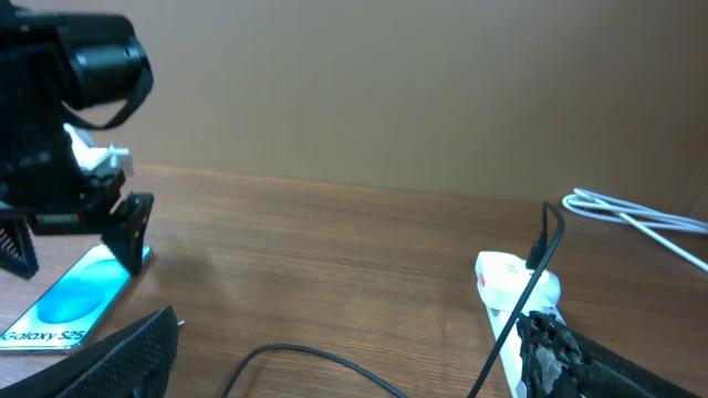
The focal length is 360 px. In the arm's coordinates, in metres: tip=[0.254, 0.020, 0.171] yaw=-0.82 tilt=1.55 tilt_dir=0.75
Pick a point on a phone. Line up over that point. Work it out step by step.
Phone: pixel (61, 307)
Going straight down, the gripper lands: below the image
Offset right in the image ≈ -0.254 m
Offset up in the image ≈ 0.176 m
Image right, in the arm's axes = (cos(yaw), sin(yaw)) = (cos(-0.82), sin(-0.82)) = (0.682, -0.731)
Image up, in the arm's axes = (-sin(yaw), cos(yaw)) = (0.731, 0.682)
Move = offset right × image right + offset up × image up = -0.254 × (0.682, -0.731) + 0.176 × (0.731, 0.682) = (-0.045, 0.306) m
Goal = tip + move = (0.254, 0.020) + (-0.045, 0.306) = (0.209, 0.326) m
Length of the move = √((-0.045)² + 0.306²) = 0.309 m
Lined up to begin with (within 0.02 m)? 0.309 ≥ 0.02, so no
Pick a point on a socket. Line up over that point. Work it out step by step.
Socket: pixel (503, 290)
Going straight down, the gripper lands: below the image
Offset right in the image ≈ 0.149 m
Offset up in the image ≈ 0.191 m
Image right, in the arm's axes = (cos(yaw), sin(yaw)) = (cos(-0.82), sin(-0.82)) = (0.682, -0.731)
Image up, in the arm's axes = (-sin(yaw), cos(yaw)) = (0.731, 0.682)
Move = offset right × image right + offset up × image up = 0.149 × (0.682, -0.731) + 0.191 × (0.731, 0.682) = (0.241, 0.021) m
Goal = tip + move = (0.254, 0.020) + (0.241, 0.021) = (0.495, 0.041) m
Length of the move = √(0.241² + 0.021²) = 0.242 m
Lined up to begin with (within 0.02 m)? 0.242 ≥ 0.02, so no
